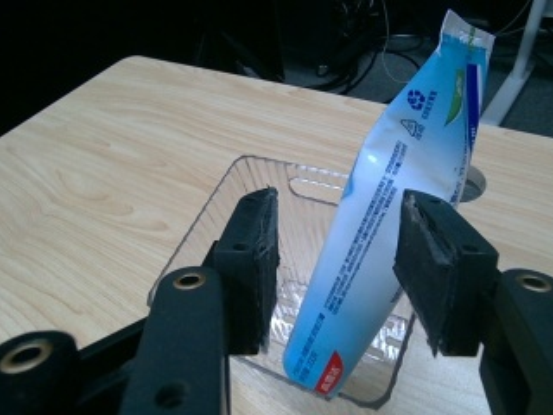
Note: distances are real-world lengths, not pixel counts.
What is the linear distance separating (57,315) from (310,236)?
8.56 inches

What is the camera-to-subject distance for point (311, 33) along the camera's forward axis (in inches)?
62.63

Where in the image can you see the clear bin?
(203, 227)

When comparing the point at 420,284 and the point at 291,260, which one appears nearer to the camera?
the point at 420,284

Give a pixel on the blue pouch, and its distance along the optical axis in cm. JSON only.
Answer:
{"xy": [391, 215], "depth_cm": 13.9}

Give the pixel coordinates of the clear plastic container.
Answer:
(228,185)

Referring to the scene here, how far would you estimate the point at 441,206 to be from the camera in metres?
0.090

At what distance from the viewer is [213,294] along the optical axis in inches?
2.64

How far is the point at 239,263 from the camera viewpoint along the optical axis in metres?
0.075

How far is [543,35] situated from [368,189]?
193.9cm

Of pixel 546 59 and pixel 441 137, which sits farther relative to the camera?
pixel 546 59

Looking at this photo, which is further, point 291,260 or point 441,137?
point 291,260

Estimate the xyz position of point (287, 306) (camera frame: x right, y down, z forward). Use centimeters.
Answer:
(0.9, 7.0, 26.7)

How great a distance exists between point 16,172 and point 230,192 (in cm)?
37.9

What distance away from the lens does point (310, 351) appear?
0.180 meters

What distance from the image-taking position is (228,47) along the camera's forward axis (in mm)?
1492

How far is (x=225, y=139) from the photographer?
418 millimetres

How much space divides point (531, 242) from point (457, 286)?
23.6cm

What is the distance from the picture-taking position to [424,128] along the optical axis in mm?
117

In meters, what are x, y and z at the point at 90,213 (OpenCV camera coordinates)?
(-0.181, 0.006, 0.384)
